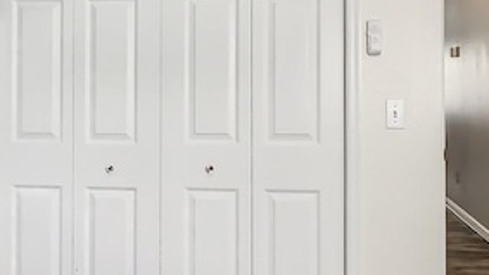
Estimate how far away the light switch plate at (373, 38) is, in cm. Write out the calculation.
Opposite edges: (374, 19), (373, 56)
Real span ≈ 14.2 cm
Span in the image = √((374 - 373)² + (56 - 19)²) = 37 px
Focal length ≈ 650 px
Distance from the camera = focal length × real span / span in the image = 650 × 14.2 / 37 = 249.5 cm
